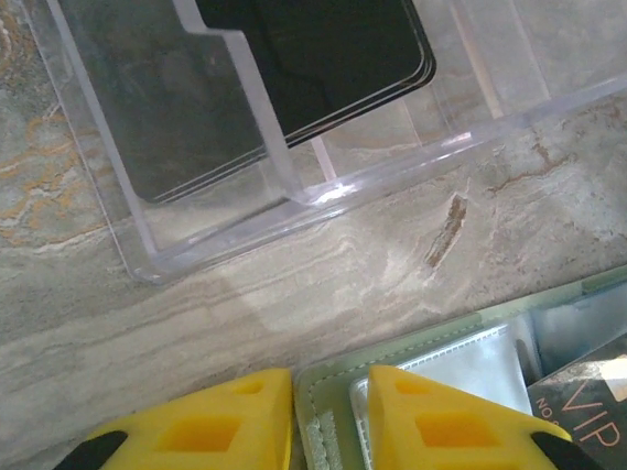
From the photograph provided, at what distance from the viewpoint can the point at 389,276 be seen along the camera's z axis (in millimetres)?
112

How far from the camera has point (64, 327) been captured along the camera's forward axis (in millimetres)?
81

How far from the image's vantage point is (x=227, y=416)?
70 millimetres

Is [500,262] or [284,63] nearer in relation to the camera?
[284,63]

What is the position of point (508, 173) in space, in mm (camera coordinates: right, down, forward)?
(62, -20, 136)

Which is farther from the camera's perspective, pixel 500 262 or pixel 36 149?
pixel 500 262

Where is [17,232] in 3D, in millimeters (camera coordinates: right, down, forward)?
(-55, 0, 80)

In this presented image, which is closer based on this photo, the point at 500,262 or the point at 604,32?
the point at 500,262

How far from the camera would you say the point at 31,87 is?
0.276 feet

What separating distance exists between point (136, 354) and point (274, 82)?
58mm

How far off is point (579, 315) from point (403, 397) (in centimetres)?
9.2

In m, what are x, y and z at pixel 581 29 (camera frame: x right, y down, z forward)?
(0.106, -0.081, 0.166)

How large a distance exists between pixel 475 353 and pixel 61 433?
9.6cm

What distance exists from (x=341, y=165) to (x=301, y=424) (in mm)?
62

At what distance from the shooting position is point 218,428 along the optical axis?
7.1cm

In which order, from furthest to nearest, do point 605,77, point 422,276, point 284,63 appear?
point 605,77, point 422,276, point 284,63

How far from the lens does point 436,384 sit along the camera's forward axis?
79 millimetres

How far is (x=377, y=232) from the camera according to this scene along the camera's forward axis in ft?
0.368

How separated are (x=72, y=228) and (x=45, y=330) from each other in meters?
0.019

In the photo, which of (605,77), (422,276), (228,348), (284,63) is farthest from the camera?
(605,77)

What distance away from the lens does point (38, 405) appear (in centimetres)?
7.7

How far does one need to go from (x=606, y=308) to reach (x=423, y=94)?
0.092m

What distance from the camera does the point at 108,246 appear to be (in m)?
0.086
